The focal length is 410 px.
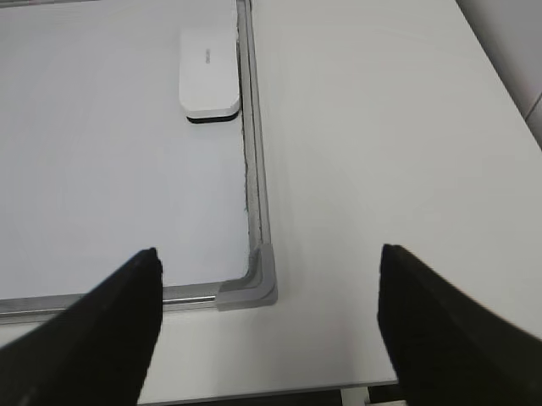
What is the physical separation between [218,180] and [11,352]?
1.087ft

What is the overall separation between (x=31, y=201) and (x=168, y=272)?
0.156 m

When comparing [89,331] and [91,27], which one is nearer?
[89,331]

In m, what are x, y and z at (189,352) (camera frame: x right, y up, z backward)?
(-0.063, -0.125, -0.316)

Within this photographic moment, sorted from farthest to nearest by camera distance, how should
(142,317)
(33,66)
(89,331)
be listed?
(33,66)
(142,317)
(89,331)

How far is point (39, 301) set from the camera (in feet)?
1.092

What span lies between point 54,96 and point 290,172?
0.941 ft

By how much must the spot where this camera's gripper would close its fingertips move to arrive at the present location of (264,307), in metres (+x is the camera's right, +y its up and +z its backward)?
(-0.006, -0.071, -0.213)

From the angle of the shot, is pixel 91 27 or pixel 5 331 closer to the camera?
pixel 5 331

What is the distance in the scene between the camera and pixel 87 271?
348 mm

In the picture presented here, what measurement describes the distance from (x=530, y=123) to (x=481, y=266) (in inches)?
8.20

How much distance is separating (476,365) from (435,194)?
1.131ft

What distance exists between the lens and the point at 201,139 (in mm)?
431

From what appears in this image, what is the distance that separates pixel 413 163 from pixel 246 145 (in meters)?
0.168

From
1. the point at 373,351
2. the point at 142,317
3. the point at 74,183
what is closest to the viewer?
the point at 142,317

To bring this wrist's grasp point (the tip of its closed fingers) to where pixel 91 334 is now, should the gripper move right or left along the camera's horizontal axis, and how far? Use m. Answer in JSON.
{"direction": "left", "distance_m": 0.032}

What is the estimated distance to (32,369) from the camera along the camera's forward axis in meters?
0.066

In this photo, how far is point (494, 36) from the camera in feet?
1.726

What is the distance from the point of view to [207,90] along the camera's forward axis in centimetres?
44.4

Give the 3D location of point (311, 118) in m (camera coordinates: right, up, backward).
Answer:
(0.042, 0.075, -0.453)

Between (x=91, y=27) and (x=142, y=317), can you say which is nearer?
(x=142, y=317)

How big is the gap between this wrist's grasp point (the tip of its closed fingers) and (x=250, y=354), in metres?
0.218

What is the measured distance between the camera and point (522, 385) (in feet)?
0.197

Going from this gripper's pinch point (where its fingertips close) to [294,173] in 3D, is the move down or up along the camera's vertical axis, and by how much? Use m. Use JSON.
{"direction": "up", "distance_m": 0.039}

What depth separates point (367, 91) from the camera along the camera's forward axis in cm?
47.5

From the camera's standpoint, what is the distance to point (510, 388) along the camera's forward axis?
0.060 metres

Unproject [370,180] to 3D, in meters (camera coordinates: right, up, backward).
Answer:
(0.095, 0.007, -0.403)
